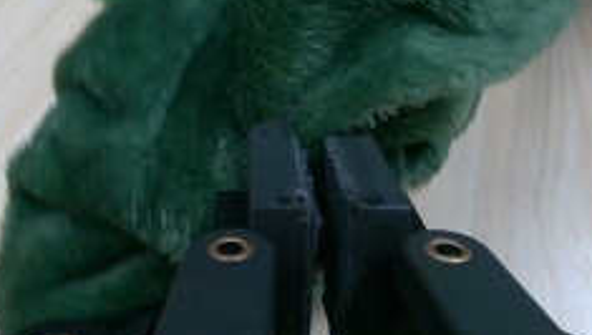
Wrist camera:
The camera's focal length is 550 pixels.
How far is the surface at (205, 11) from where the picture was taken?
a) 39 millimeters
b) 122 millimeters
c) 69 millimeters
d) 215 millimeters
b
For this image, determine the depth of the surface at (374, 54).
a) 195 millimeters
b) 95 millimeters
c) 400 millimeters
b
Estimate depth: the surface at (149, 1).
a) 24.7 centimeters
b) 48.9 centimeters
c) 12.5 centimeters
c
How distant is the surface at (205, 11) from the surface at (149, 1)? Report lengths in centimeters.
1.5 centimeters
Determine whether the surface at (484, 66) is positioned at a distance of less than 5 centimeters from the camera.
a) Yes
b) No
b
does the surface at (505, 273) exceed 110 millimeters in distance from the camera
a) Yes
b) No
b
